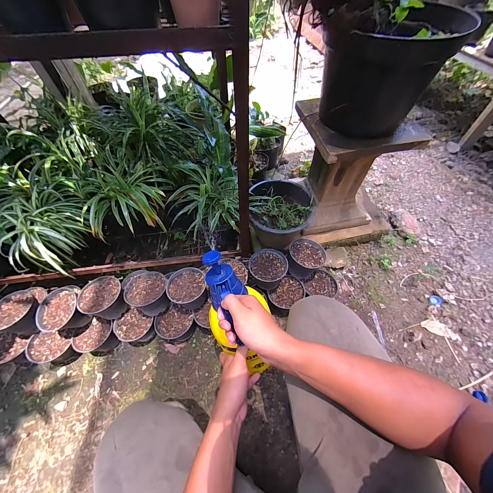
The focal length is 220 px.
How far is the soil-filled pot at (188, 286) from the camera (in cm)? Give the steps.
Edge pixels: (187, 267), (187, 310)
Actual size ≈ 13.9 cm
Size in pixels = 310 - 267 = 43 px
Distance = focal length * actual size / size in pixels = 220 * 13.9 / 43 = 71.1 cm
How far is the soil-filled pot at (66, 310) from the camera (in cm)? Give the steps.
Edge pixels: (35, 317), (91, 317)
Actual size ≈ 17.4 cm
Size in pixels = 91 - 35 = 56 px
Distance = focal length * actual size / size in pixels = 220 * 17.4 / 56 = 68.4 cm
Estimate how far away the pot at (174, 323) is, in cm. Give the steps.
Edge pixels: (153, 322), (194, 322)
Actual size ≈ 13.8 cm
Size in pixels = 194 - 153 = 41 px
Distance = focal length * actual size / size in pixels = 220 * 13.8 / 41 = 74.0 cm
